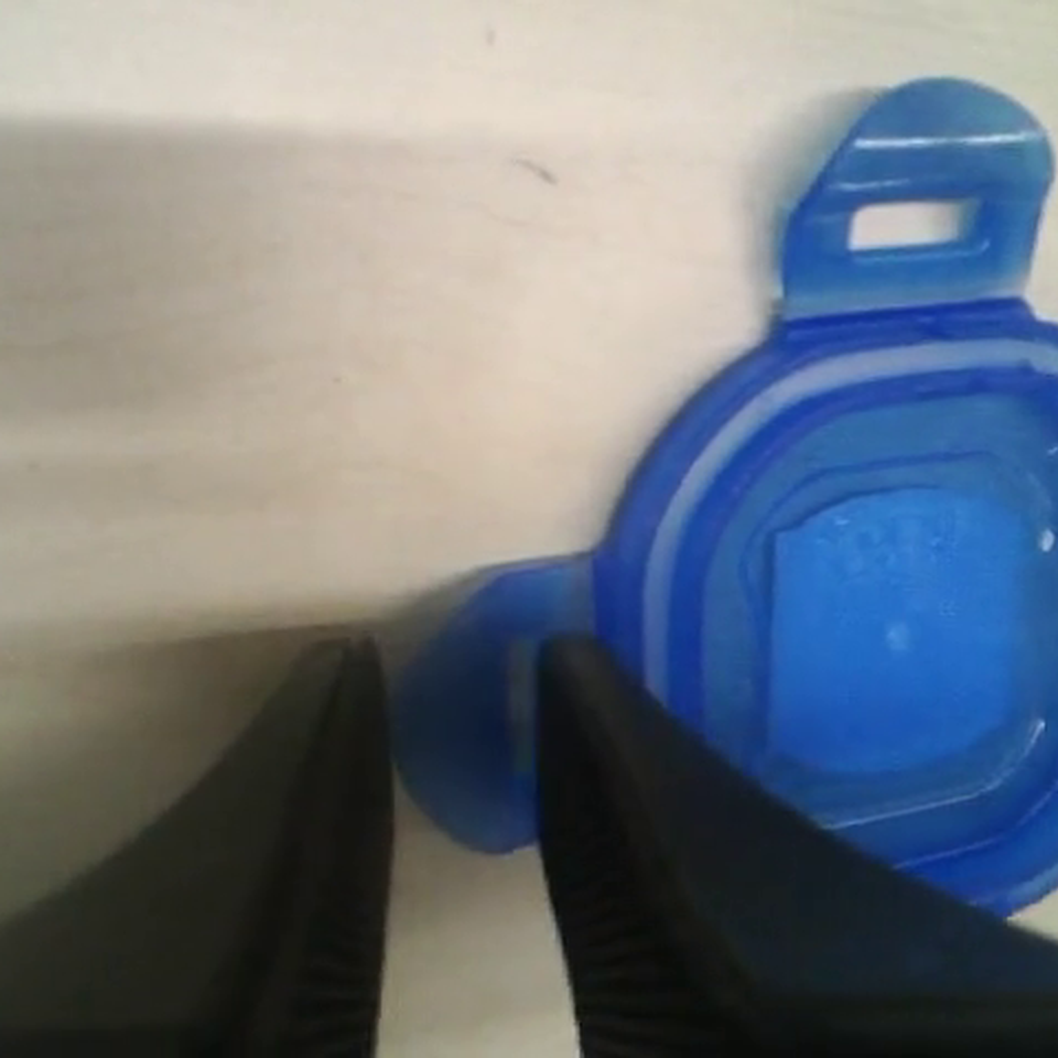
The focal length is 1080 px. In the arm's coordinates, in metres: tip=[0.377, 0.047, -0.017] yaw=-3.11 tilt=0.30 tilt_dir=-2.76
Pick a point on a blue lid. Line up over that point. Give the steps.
Blue lid: at (871, 563)
Going straight down, the gripper lands at: (451, 764)
Gap right in the picture ~ 0.054 m
Gap up in the picture ~ 0.018 m
Picture right, in the arm's axes = (cos(yaw), sin(yaw)) = (cos(-3.11), sin(-3.11)) = (-1.000, -0.032)
Picture up, in the arm's axes = (-sin(yaw), cos(yaw)) = (0.032, -1.000)
Move = gap right * picture right + gap up * picture up = 0.054 * (-1.000, -0.032) + 0.018 * (0.032, -1.000) = (-0.053, -0.020) m
Target = tip + move = (0.377, 0.047) + (-0.053, -0.020) = (0.324, 0.027) m
Length of the move = sqrt((-0.053)**2 + (-0.020)**2) = 0.057 m
Lined up to begin with (within 0.02 m)? 0.057 >= 0.02, so no
